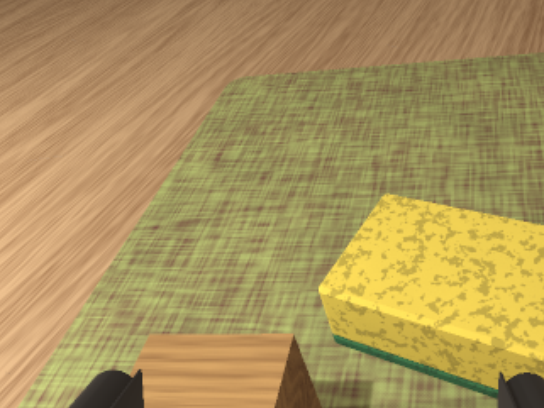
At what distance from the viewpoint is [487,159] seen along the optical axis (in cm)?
34.7

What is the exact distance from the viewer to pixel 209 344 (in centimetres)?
22.4

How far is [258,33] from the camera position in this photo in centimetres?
58.5

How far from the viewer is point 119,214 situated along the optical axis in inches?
15.94

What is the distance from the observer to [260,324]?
0.300m

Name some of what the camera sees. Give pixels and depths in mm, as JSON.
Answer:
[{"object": "sponge", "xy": [465, 295], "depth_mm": 229}]

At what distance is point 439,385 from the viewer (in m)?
0.246

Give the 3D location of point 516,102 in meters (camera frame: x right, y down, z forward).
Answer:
(0.167, -0.069, 0.385)

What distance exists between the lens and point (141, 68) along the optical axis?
1.914ft

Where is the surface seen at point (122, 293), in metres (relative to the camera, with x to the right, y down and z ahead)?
(-0.079, 0.048, 0.345)

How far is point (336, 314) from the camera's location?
0.259 m
